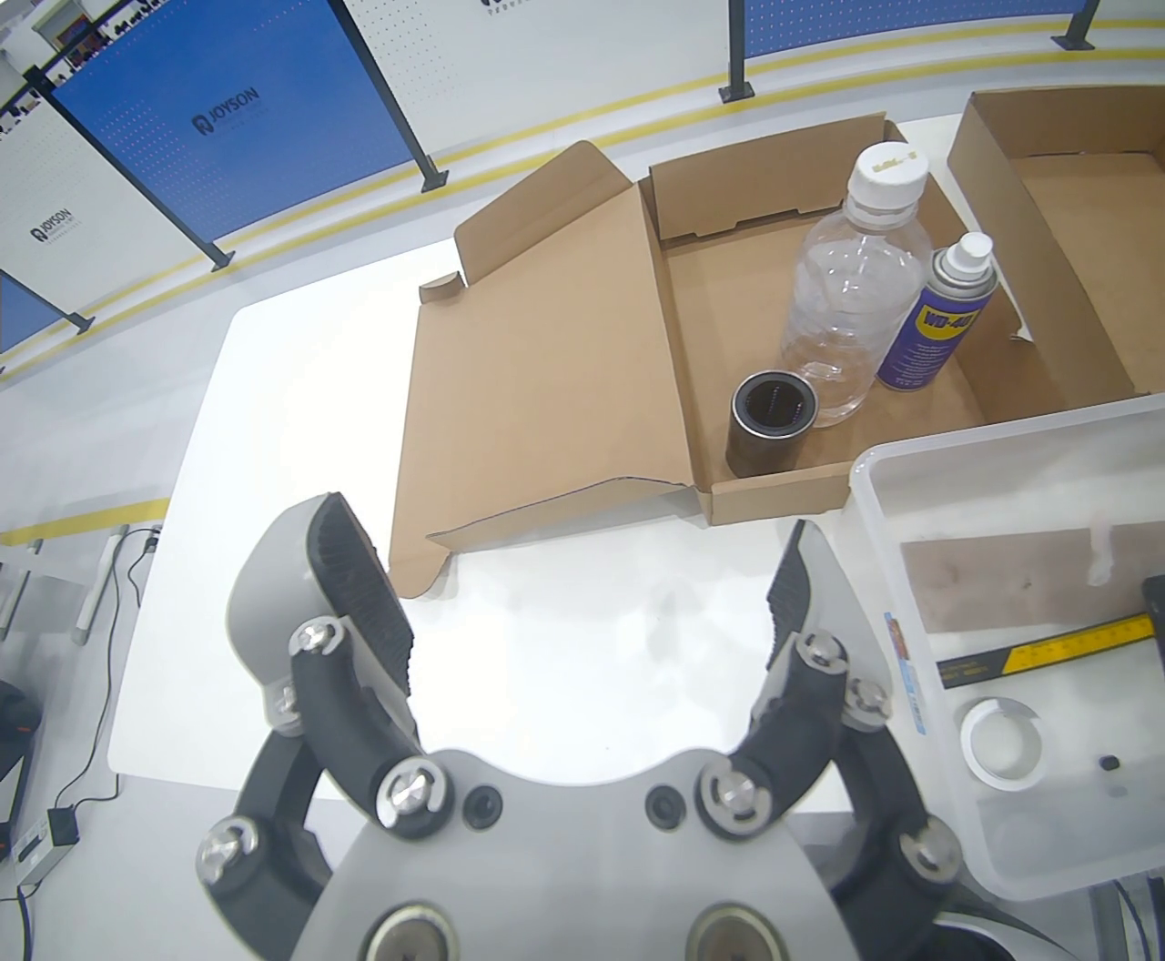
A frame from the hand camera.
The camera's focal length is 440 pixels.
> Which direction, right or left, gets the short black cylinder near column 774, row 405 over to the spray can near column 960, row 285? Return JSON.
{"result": "right"}
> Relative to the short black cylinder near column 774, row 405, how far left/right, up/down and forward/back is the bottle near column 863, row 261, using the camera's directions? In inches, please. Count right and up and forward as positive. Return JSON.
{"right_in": 0.3, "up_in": 2.1, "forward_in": -3.1}
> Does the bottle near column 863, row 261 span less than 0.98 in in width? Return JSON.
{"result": false}
